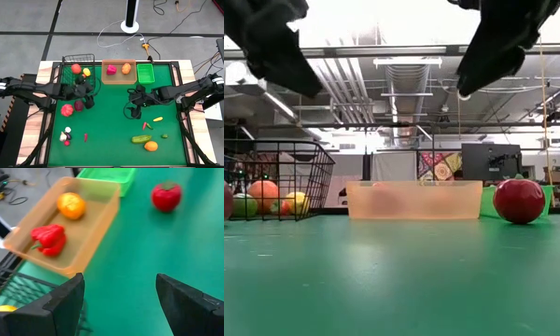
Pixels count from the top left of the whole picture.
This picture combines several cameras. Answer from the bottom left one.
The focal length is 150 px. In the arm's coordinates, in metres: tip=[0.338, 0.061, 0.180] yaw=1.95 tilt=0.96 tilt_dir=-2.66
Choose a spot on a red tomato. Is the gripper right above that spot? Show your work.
Red tomato: at (166, 196)
Spot straight below the gripper: (129, 324)
Gap right in the picture ≈ 0.105 m
Gap up in the picture ≈ 0.249 m
Picture right, in the arm's axes = (cos(yaw), sin(yaw)) = (cos(1.95), sin(1.95)) = (-0.370, 0.929)
Picture up, in the arm's axes = (-sin(yaw), cos(yaw)) = (-0.929, -0.370)
Move = gap right × picture right + gap up × picture up = 0.105 × (-0.370, 0.929) + 0.249 × (-0.929, -0.370) = (-0.270, 0.005) m
Target = tip + move = (0.338, 0.061) + (-0.270, 0.005) = (0.068, 0.066) m
Length of the move = √((-0.270)² + 0.005²) = 0.270 m
Lined up (within 0.02 m)? 0.270 ≥ 0.02, so no
